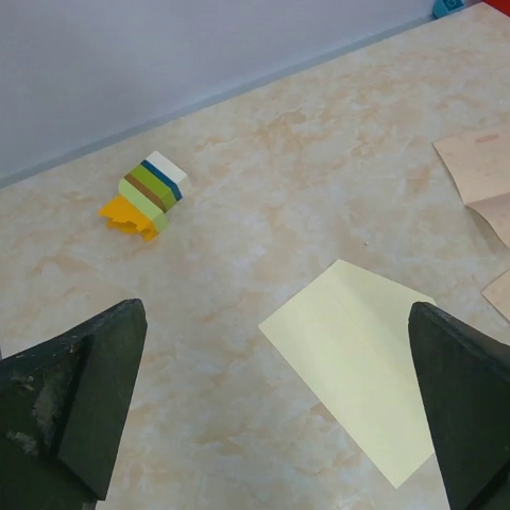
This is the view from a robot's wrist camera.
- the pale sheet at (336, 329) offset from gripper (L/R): 7.1 centimeters right
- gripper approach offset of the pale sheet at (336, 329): 19.0 centimeters
